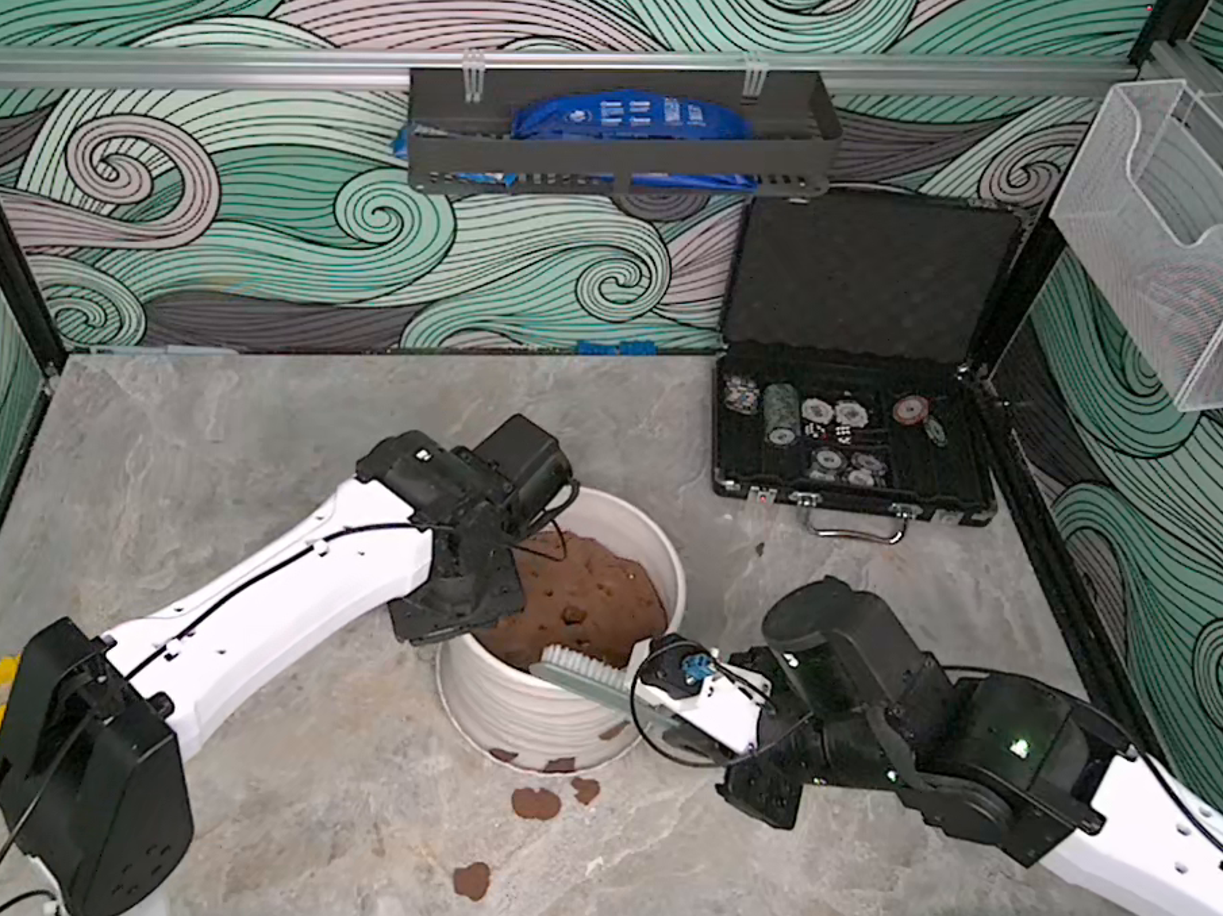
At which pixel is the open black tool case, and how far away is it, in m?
(846, 393), 1.191 m
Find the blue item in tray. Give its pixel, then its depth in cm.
(584, 115), 94.6 cm
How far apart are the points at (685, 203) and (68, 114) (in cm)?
67.6
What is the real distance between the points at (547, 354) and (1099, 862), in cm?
87.9
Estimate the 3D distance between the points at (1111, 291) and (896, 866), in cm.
55.8
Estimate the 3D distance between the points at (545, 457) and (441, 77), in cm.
47.0
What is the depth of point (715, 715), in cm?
60.8
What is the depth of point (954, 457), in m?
1.11
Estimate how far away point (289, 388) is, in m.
1.21
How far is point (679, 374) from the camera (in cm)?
121.7
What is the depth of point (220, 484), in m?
1.11
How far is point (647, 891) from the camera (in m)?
0.83
